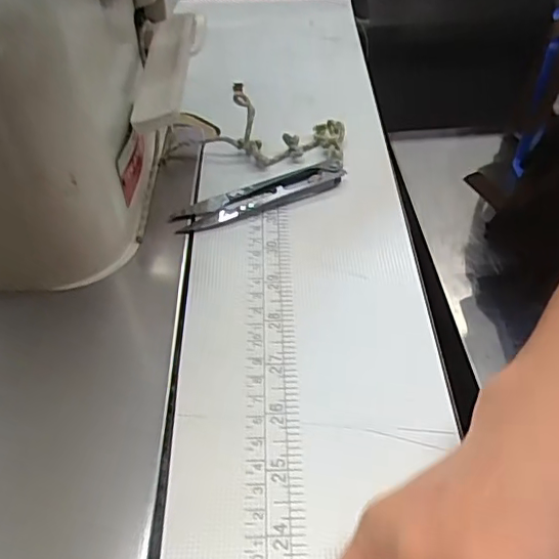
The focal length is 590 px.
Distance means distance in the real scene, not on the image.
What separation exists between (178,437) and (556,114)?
19.98 inches

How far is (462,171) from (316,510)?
0.651 meters

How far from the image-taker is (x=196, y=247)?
12.80 inches

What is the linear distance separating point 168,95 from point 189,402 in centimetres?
15.1

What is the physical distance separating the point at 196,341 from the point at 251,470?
0.228ft

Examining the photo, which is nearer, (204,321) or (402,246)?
(204,321)

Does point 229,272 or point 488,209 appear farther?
point 488,209

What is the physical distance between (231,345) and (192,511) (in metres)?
0.080

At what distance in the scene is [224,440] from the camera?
0.246 meters

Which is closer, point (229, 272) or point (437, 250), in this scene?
point (229, 272)

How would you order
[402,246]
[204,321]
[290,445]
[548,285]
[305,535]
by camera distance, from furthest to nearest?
[548,285]
[402,246]
[204,321]
[290,445]
[305,535]

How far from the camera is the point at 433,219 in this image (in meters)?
0.725

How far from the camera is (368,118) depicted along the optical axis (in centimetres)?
40.9

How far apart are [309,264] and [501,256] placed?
43.4cm

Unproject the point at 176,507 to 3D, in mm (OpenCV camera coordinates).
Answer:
(-39, 87, 227)

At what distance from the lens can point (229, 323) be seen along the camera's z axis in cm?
28.9

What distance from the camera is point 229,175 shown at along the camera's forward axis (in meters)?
0.376

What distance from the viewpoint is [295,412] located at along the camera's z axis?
255mm

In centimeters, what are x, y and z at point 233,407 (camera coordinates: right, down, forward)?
(-2.0, 5.6, 25.8)

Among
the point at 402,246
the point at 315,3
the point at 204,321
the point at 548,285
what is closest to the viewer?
the point at 204,321

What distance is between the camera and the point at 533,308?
0.622 m

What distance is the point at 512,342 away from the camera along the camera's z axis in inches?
23.48

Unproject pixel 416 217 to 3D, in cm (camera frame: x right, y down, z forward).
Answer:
(16.8, -7.6, 72.8)
